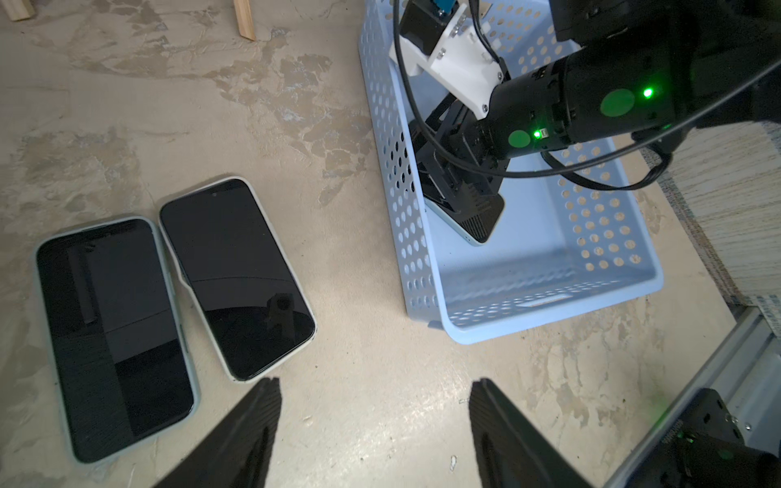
Q1. How far to the side of the end effector does the phone seen at (237, 275) lie (cm)?
A1. left: 11.2 cm

Q2. how far do the fingers have to go forward to get to the phone seen at (237, 275)
Report lengths in cm.
A2. roughly 11.9 cm

